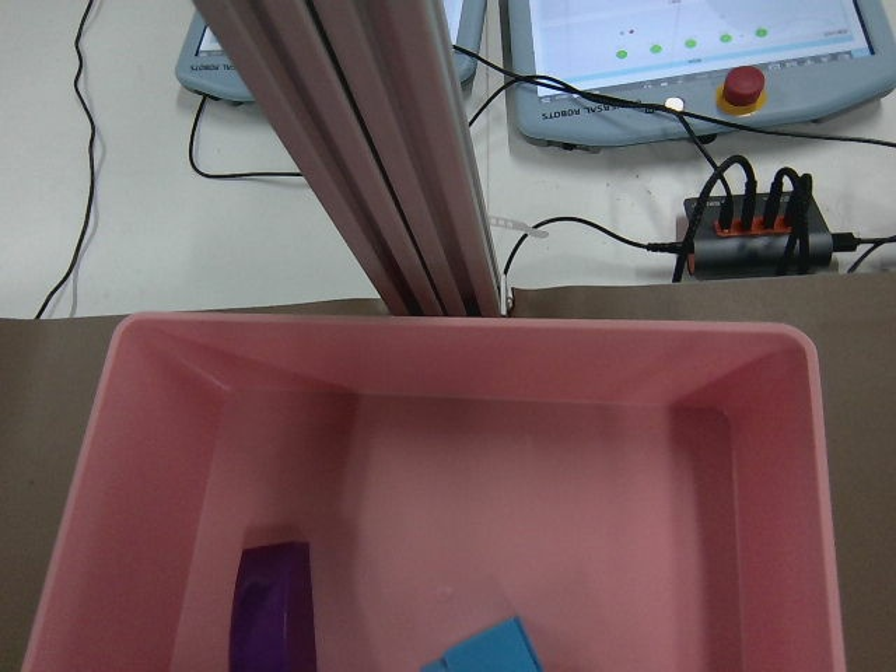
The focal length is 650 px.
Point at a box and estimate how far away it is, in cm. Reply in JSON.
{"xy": [611, 483], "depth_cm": 35.3}
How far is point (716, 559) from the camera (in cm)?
33.1
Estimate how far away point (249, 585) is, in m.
0.337
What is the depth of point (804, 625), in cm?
25.0
